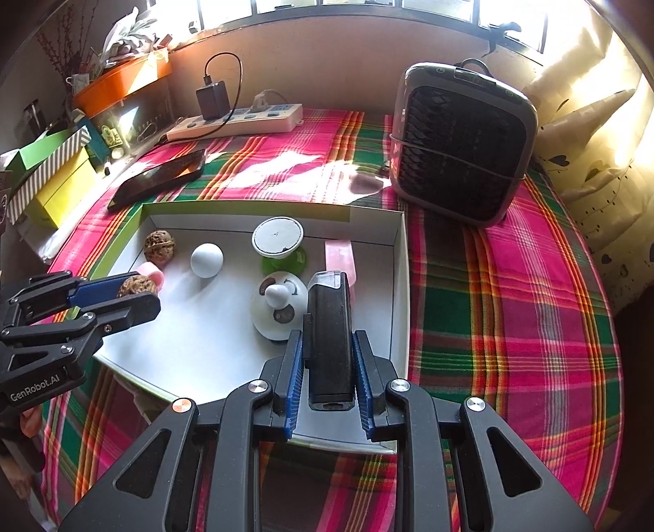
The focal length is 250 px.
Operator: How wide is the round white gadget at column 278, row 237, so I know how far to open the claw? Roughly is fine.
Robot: Measured across, the round white gadget at column 278, row 237 comes to 34 mm.
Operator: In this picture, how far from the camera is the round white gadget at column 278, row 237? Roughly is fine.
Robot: The depth of the round white gadget at column 278, row 237 is 158 mm.
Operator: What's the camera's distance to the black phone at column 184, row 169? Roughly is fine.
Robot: Seen from the camera, the black phone at column 184, row 169 lies at a depth of 270 mm.
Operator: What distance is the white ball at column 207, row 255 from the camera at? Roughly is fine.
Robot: Looking through the camera, the white ball at column 207, row 255 is about 166 mm away.
